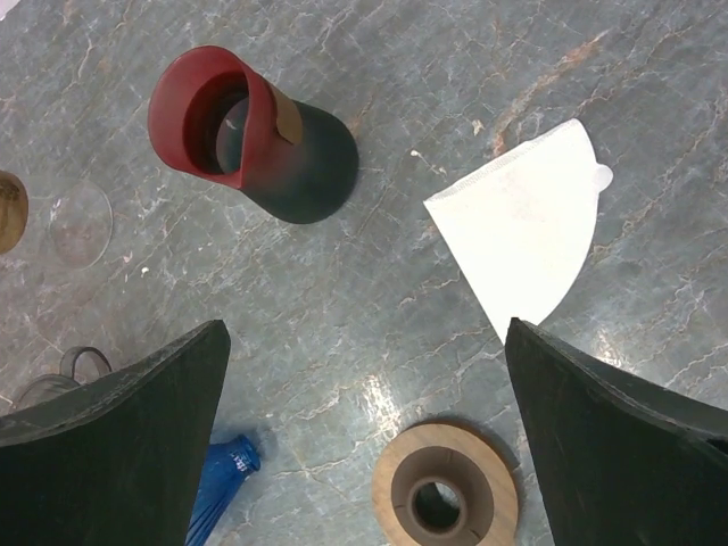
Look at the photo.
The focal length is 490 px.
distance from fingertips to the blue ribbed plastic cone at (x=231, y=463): 267 mm
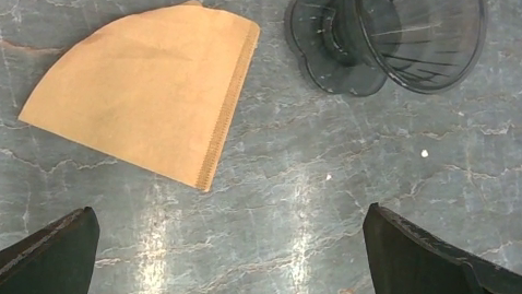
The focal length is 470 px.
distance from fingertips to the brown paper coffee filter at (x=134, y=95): 151 mm
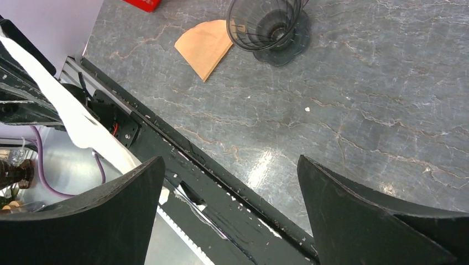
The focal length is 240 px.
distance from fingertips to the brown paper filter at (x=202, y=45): 354 mm
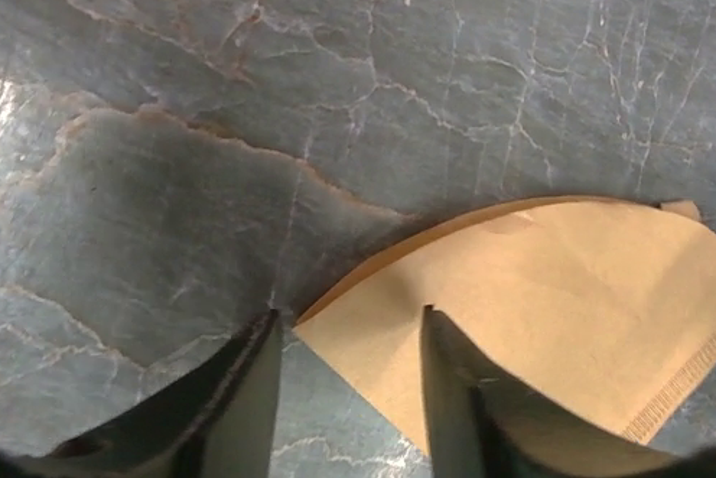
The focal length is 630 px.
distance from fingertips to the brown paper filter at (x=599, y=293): 76 mm
